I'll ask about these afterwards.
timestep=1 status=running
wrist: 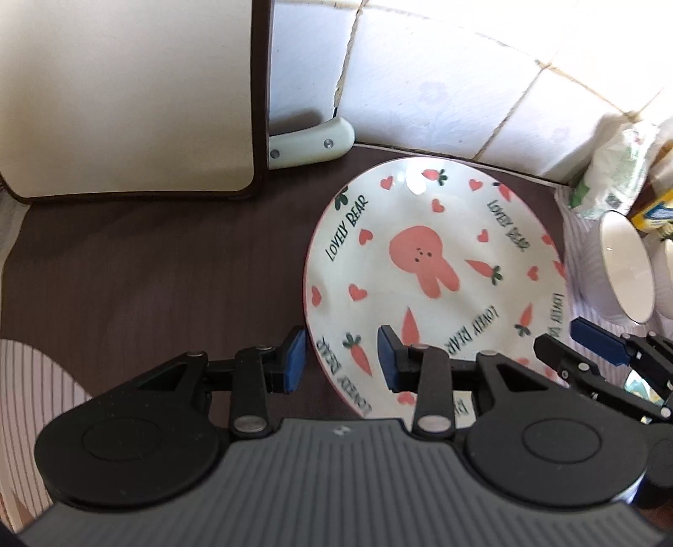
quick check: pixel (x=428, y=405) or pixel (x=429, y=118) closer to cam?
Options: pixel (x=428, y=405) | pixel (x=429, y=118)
pixel (x=428, y=405)
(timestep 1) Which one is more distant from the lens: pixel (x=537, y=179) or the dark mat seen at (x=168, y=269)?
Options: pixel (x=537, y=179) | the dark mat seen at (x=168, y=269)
pixel (x=537, y=179)
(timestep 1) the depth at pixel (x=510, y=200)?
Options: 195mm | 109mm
195mm
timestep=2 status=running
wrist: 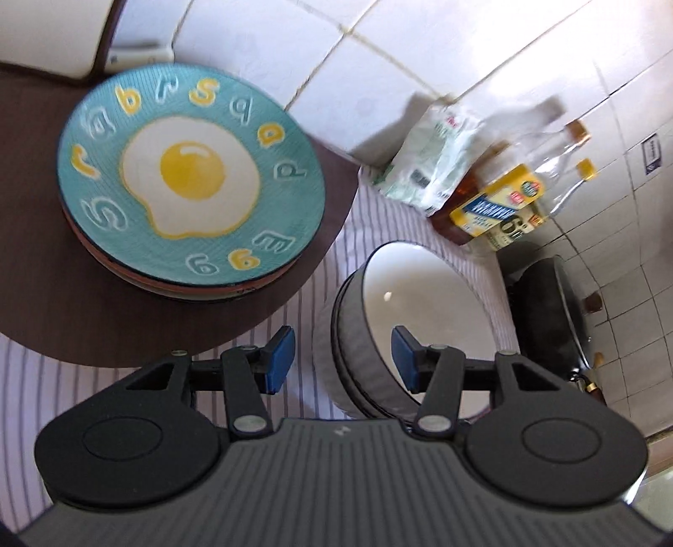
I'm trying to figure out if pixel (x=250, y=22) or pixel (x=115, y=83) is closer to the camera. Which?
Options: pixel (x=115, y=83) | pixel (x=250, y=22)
pixel (x=115, y=83)
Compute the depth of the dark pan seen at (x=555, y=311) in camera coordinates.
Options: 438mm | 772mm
438mm
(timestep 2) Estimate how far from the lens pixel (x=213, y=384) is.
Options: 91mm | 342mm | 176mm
91mm
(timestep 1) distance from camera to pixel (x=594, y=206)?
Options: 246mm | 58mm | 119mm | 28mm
246mm
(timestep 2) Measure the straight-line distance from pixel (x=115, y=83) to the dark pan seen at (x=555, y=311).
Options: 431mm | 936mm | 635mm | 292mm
635mm
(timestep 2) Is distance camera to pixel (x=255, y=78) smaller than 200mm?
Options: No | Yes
No
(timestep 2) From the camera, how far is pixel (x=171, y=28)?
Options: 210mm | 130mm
210mm
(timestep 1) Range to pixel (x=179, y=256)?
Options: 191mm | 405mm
191mm
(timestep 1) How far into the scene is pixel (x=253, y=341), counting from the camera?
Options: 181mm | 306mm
181mm
